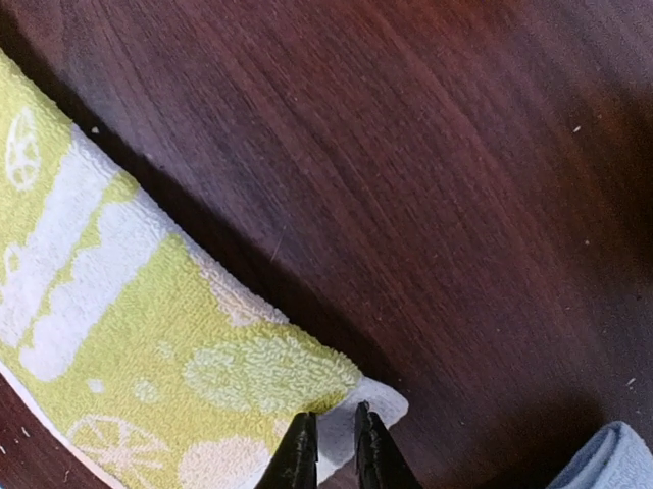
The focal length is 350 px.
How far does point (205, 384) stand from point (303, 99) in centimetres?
9.2

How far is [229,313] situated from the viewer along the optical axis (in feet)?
0.312

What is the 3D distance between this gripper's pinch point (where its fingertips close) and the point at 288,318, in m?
0.036

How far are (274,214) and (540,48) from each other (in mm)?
102

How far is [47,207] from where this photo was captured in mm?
92

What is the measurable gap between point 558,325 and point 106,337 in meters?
0.154

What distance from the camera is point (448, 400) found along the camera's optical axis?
102 mm

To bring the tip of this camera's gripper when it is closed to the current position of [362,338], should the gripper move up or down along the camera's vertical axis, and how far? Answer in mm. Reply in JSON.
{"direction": "up", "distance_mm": 26}

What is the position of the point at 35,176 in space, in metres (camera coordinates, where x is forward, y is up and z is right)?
(0.090, 0.023, -0.105)

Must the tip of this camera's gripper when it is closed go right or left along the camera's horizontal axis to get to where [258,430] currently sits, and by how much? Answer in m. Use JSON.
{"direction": "left", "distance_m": 0.025}

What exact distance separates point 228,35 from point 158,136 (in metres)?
0.038

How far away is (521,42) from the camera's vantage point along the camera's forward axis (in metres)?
0.087

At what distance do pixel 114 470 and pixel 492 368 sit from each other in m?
0.158

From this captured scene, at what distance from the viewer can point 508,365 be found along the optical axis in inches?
3.94

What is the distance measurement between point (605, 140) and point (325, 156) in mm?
97

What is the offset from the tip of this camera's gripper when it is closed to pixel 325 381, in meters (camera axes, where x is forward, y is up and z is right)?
(0.004, 0.014, -0.003)

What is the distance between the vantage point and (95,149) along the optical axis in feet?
0.299

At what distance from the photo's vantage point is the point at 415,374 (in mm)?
101

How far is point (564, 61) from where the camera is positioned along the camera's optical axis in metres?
0.087

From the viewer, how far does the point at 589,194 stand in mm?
92

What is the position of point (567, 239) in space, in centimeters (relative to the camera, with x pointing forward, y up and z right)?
(9.4, 0.1, 7.7)

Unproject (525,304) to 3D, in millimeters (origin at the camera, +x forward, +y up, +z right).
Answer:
(97, -20, 62)
